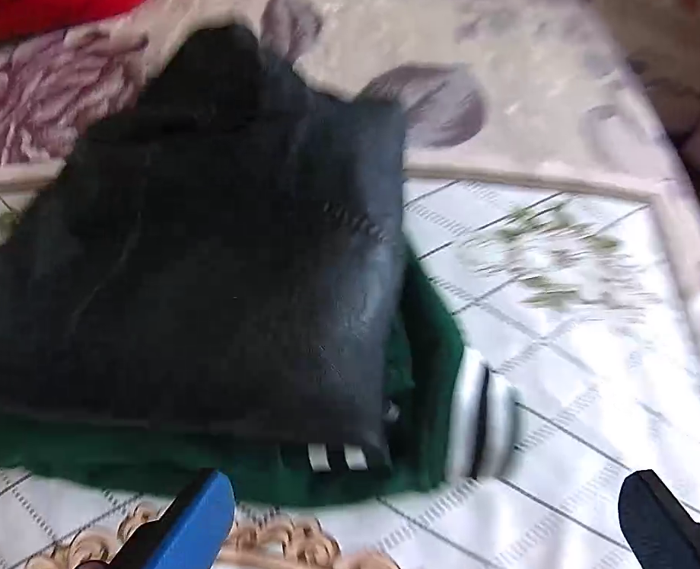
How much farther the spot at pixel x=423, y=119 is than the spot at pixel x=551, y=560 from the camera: 213mm.
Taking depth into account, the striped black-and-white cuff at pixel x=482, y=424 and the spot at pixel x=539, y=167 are 295mm apart.
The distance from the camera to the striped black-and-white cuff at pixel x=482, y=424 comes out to 231mm.
